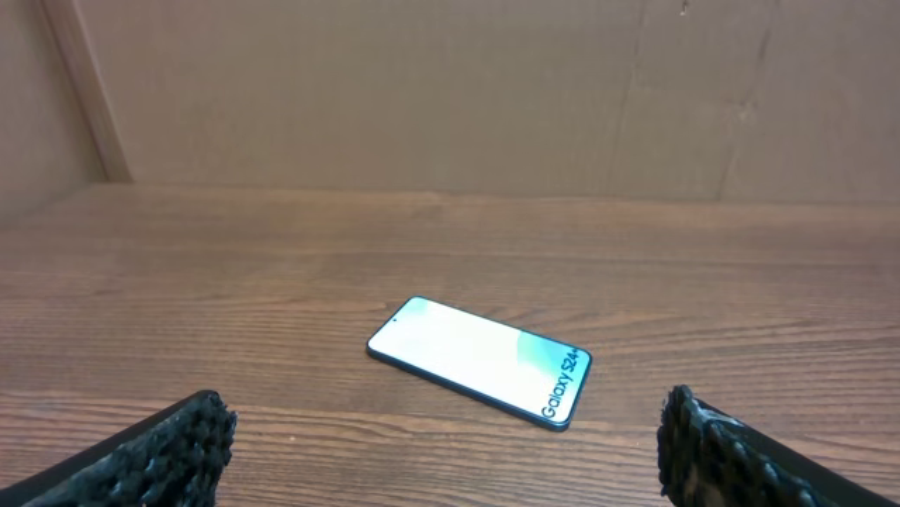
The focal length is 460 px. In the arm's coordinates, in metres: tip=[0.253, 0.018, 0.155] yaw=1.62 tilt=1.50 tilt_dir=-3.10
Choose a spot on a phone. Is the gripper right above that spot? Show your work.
Phone: at (488, 359)
Going straight down, the gripper lands: below the image
Gap right in the image ≈ 0.031 m
Gap up in the image ≈ 0.187 m
Image right, in the arm's axes = (cos(yaw), sin(yaw)) = (cos(1.62), sin(1.62)) = (-0.049, 0.999)
Image up, in the arm's axes = (-sin(yaw), cos(yaw)) = (-0.999, -0.049)
Move = gap right × image right + gap up × image up = 0.031 × (-0.049, 0.999) + 0.187 × (-0.999, -0.049) = (-0.188, 0.022) m
Target = tip + move = (0.253, 0.018) + (-0.188, 0.022) = (0.065, 0.040) m
Distance to move = √((-0.188)² + 0.022²) = 0.189 m
Lined up (within 0.02 m)? 0.189 ≥ 0.02, so no
